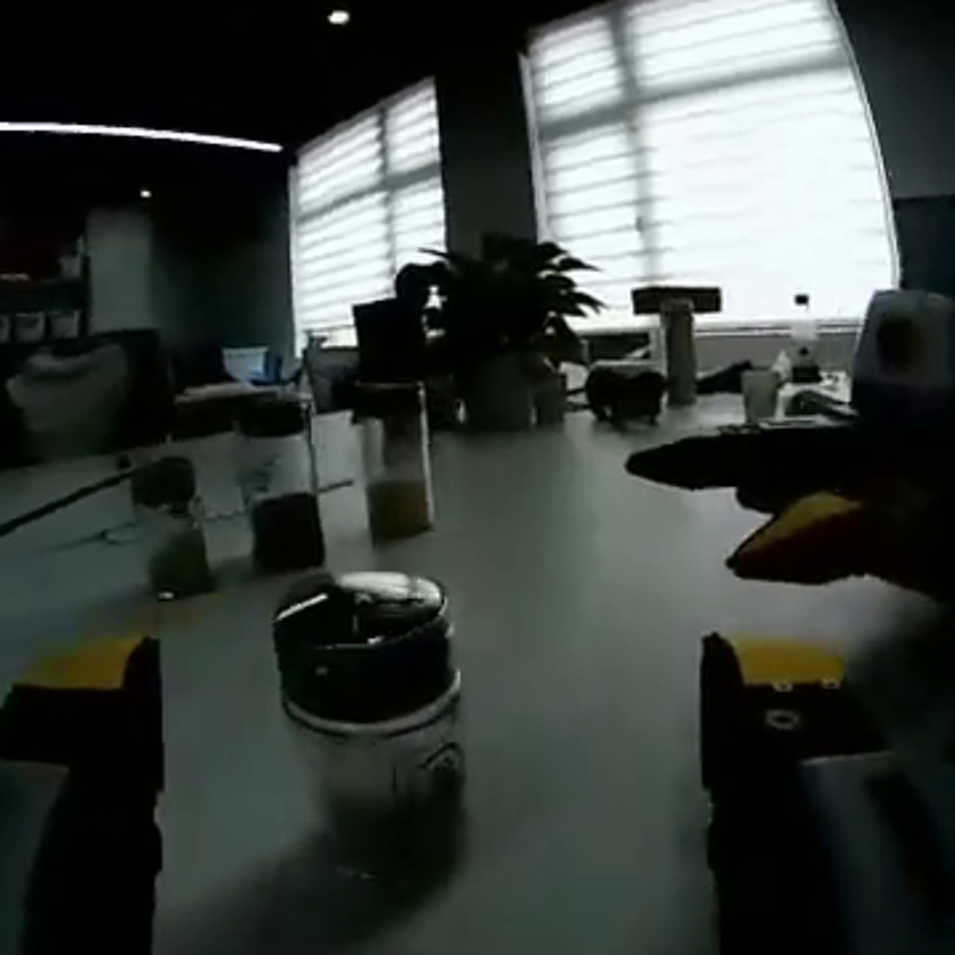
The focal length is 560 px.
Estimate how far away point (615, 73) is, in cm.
233.0
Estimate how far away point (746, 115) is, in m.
1.928
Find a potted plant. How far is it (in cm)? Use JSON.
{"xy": [509, 296], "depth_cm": 98.3}
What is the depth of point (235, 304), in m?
5.000
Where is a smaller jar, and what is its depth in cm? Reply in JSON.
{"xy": [277, 461], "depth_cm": 36.3}
